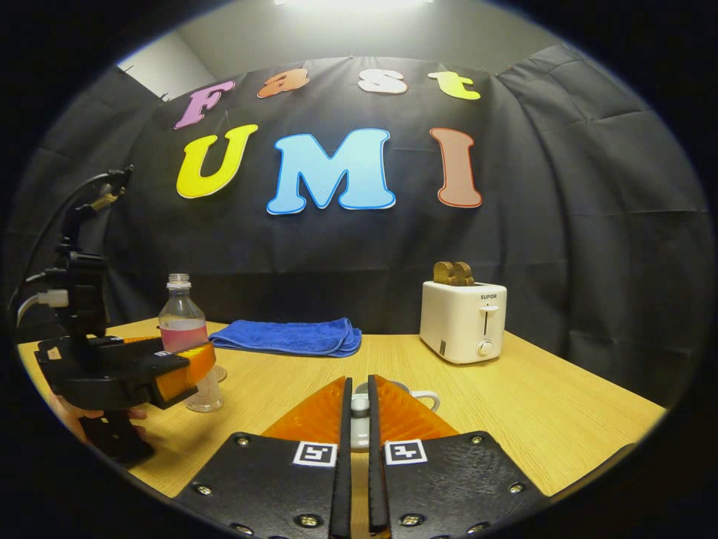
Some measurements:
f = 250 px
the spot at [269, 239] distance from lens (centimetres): 65.3
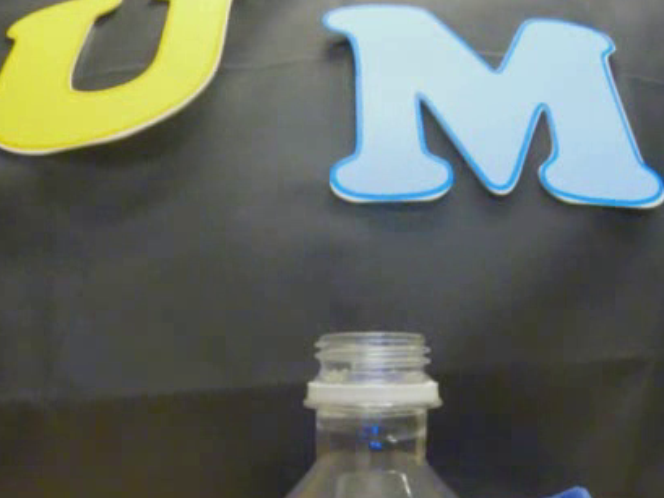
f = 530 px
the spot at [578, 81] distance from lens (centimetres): 56.2
